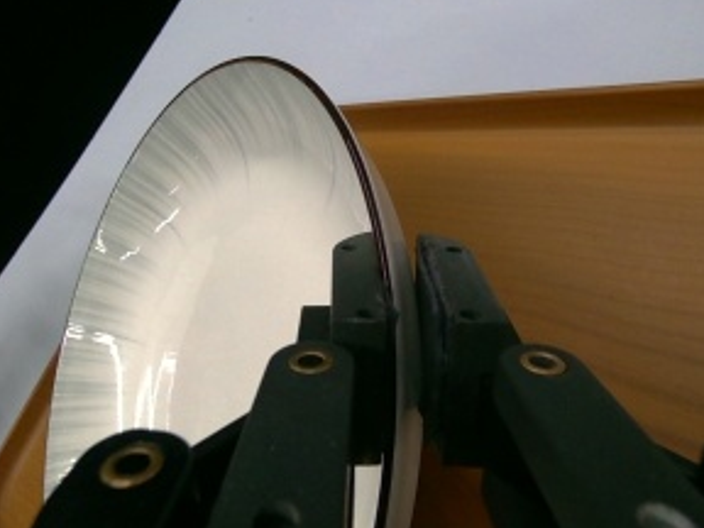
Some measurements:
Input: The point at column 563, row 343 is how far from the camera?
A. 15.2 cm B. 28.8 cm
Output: A
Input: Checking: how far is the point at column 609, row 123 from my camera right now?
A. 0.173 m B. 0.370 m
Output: A
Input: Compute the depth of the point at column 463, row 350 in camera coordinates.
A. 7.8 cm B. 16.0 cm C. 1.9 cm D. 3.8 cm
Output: A
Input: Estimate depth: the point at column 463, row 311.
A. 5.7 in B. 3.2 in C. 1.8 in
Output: B
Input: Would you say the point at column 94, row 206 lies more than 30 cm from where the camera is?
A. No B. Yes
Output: B
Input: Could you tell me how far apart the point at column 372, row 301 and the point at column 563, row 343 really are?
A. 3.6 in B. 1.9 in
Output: A
